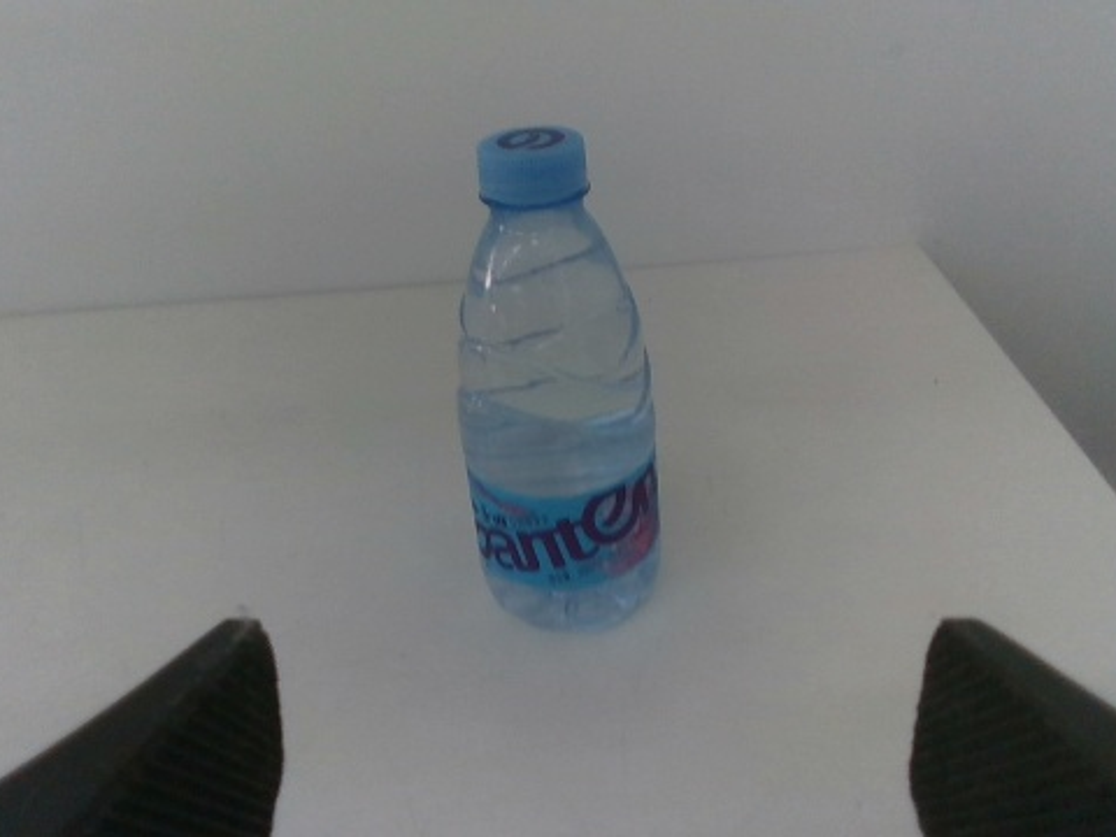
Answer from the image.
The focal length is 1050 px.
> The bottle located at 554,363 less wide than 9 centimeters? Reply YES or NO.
YES
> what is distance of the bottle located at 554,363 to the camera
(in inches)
12.5 inches
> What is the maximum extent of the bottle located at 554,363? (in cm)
16.6 centimeters
